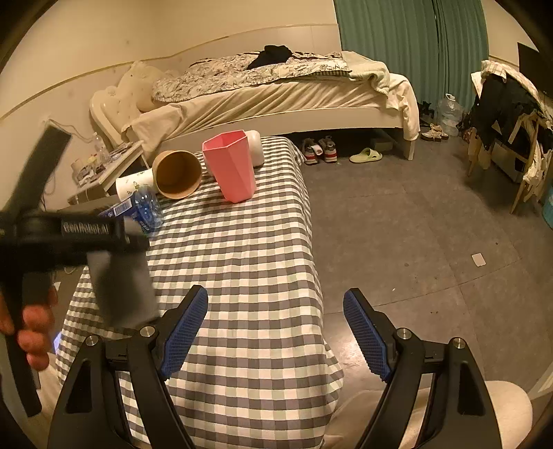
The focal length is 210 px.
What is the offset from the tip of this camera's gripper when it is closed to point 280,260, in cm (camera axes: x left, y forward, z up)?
(-0.3, 10.2, 0.5)

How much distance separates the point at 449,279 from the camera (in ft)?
2.08

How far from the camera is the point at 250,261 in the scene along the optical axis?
0.779ft

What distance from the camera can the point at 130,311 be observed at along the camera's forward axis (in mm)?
164

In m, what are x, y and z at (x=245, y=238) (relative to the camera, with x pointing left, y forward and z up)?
(0.038, 0.263, -0.008)

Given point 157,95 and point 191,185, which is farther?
point 157,95

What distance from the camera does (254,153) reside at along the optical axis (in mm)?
356

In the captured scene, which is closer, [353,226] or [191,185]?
[191,185]

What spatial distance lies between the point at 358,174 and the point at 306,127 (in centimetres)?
41.9

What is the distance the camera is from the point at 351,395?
460 millimetres

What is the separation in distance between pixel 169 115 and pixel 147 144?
24.8 cm

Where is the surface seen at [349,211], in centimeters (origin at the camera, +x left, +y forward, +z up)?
(-35.5, 99.0, 10.1)

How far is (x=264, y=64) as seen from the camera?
128.8 cm

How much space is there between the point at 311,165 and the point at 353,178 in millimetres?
300

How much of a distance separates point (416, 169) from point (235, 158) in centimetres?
138.9

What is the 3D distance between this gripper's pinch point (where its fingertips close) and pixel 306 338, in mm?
72

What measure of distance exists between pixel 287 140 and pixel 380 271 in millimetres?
585

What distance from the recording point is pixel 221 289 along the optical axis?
21.7 centimetres

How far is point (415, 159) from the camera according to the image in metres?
1.26

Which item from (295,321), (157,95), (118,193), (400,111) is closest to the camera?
(295,321)

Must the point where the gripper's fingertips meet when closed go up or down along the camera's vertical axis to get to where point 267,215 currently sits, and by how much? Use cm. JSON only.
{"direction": "up", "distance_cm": 5.9}

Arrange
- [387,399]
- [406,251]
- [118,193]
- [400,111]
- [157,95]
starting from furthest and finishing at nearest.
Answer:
[157,95], [400,111], [406,251], [118,193], [387,399]

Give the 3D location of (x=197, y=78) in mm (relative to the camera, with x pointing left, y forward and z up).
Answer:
(634, 1300, 1239)

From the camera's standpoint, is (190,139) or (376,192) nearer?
(376,192)

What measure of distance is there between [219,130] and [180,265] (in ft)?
3.64

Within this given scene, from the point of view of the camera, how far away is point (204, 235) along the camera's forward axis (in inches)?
11.03

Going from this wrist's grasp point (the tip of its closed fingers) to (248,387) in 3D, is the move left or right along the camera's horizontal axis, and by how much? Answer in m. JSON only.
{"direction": "left", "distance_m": 0.024}
